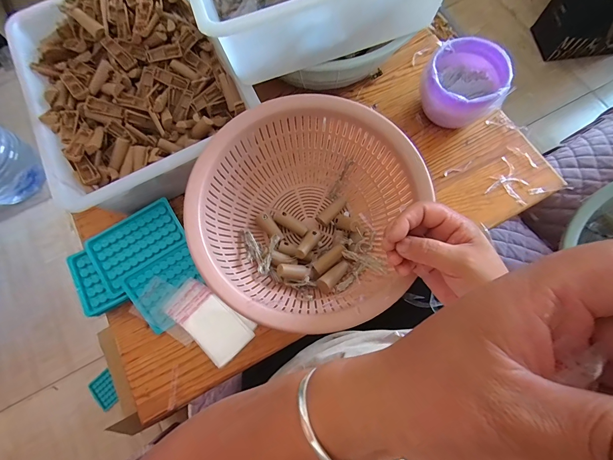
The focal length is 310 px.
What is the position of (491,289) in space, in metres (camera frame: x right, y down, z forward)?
(0.069, 0.022, 0.117)

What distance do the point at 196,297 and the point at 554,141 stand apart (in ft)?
3.94

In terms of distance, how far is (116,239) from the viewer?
17.98 inches

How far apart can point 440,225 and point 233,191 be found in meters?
0.28

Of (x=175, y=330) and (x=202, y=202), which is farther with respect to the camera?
(x=175, y=330)

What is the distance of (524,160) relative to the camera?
48.3 cm

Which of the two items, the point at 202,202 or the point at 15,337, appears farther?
the point at 15,337

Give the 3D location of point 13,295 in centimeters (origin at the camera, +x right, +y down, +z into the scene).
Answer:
(-92.3, 20.5, 99.2)

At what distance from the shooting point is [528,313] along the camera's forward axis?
10.6cm

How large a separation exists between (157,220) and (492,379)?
0.46m

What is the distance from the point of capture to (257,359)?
43.8 centimetres

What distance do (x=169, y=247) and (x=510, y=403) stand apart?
0.44 metres

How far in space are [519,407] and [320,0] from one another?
15.48 inches

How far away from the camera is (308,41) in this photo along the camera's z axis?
38.3 cm

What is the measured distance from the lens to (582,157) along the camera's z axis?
592 millimetres

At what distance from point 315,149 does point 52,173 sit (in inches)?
13.38

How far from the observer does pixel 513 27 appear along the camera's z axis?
1.20 metres

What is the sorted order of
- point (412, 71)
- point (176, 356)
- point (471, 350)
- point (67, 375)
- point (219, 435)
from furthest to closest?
1. point (67, 375)
2. point (412, 71)
3. point (176, 356)
4. point (219, 435)
5. point (471, 350)

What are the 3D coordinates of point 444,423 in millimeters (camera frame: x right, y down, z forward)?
(48, 67, 109)

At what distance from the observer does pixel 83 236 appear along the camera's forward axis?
49.2 cm

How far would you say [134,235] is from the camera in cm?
45.8

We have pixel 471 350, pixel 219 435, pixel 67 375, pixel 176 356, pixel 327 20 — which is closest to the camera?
pixel 471 350

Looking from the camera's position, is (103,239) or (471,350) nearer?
(471,350)
